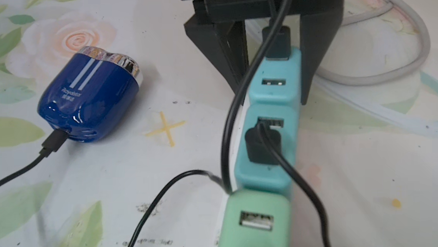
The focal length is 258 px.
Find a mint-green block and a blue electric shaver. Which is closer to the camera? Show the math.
Mint-green block: at (254, 241), depth ≈ 9.0 cm
Blue electric shaver: at (90, 99), depth ≈ 17.9 cm
Depths: 9.0 < 17.9
Closer: mint-green block
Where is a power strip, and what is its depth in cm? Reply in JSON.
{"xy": [265, 177], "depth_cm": 10.5}
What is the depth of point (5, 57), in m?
0.238
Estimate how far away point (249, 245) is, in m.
0.090
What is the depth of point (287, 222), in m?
0.094
